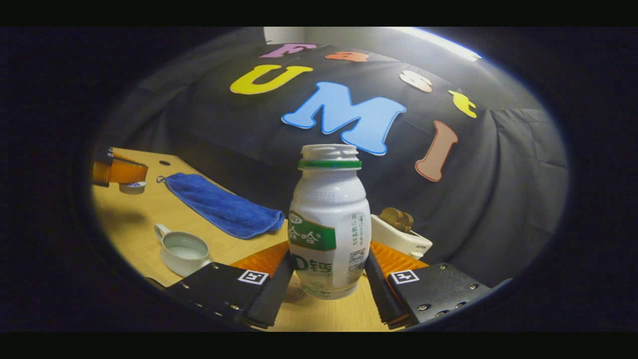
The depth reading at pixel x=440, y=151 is 414 millimeters.
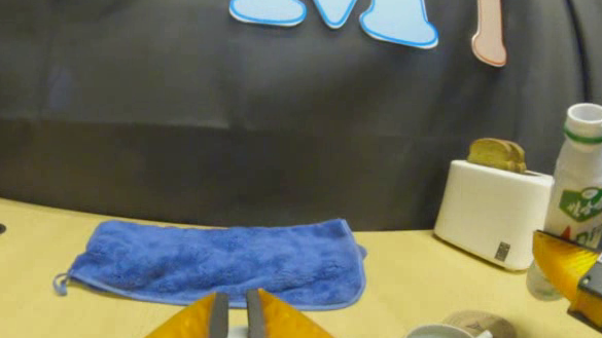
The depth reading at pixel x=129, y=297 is 315 millimeters.
